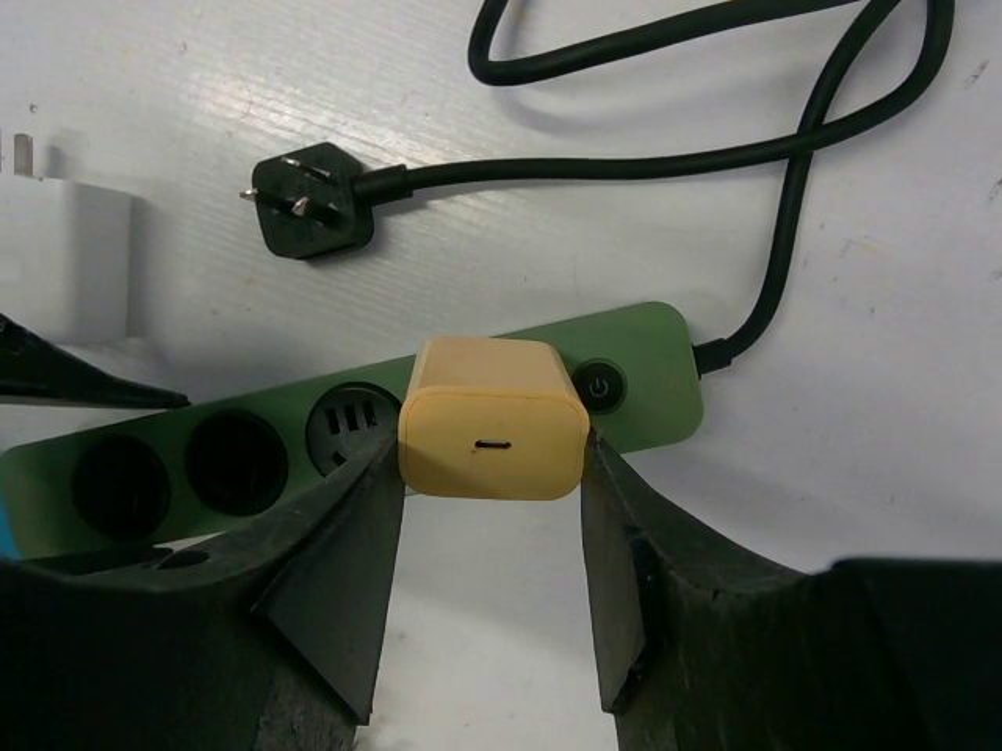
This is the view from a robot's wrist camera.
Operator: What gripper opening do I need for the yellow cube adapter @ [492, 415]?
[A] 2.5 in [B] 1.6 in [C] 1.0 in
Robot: B
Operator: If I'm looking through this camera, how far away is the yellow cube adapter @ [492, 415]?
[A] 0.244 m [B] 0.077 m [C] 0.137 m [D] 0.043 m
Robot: C
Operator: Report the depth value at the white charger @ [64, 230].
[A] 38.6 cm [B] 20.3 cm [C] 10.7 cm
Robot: B
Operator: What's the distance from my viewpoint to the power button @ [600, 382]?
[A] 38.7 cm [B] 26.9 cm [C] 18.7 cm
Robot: C
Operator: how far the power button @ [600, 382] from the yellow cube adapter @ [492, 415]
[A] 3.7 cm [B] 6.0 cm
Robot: B
